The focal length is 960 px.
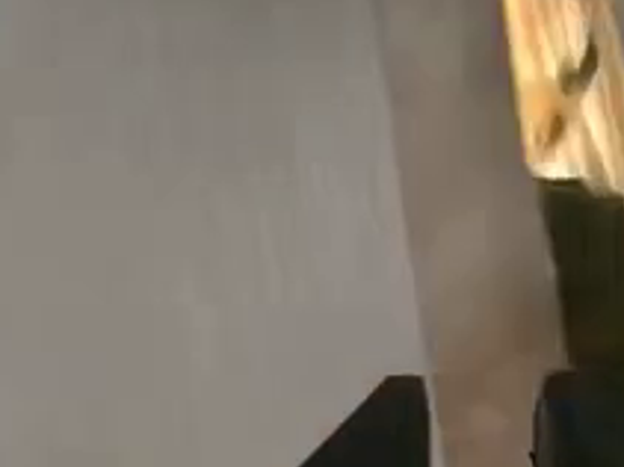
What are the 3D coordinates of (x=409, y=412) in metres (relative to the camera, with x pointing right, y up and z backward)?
(0.010, -0.017, -0.093)

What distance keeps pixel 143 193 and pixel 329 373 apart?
48 mm

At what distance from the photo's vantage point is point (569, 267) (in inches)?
6.04

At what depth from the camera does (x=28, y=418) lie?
0.19 m

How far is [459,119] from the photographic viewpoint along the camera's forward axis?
0.16 m

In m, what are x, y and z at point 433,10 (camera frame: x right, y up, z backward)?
(0.021, 0.037, -0.161)

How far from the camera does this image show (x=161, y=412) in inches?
6.96

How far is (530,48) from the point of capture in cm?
15.6

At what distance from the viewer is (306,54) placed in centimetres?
16.9

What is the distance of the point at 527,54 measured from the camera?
15.6 cm

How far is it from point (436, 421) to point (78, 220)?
0.249ft

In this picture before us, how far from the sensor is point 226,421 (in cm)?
17.3

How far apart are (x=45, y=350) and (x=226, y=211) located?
0.04m

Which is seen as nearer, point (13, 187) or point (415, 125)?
point (415, 125)

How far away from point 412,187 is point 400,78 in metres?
0.02

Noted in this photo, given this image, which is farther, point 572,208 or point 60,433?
point 60,433

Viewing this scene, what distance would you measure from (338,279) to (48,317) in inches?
2.26

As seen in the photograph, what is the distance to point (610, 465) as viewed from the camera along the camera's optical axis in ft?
0.26

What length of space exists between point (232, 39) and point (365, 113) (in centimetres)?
2.8

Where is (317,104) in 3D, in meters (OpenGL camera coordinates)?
(0.001, 0.022, -0.168)
